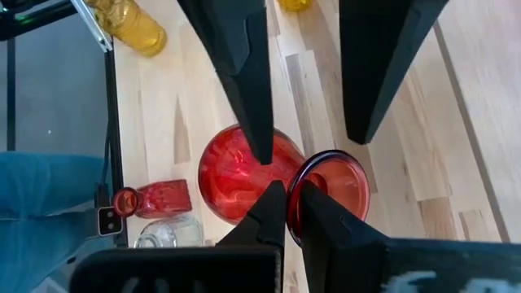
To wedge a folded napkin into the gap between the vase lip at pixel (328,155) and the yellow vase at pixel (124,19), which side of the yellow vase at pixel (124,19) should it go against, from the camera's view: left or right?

right

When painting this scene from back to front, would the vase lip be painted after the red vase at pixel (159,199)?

yes

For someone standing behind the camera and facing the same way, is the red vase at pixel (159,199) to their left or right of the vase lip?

left

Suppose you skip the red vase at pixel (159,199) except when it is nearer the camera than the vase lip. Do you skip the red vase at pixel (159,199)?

yes

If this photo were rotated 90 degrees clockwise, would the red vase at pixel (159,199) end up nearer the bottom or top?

top

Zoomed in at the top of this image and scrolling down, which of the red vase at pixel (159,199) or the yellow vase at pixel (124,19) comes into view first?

the yellow vase

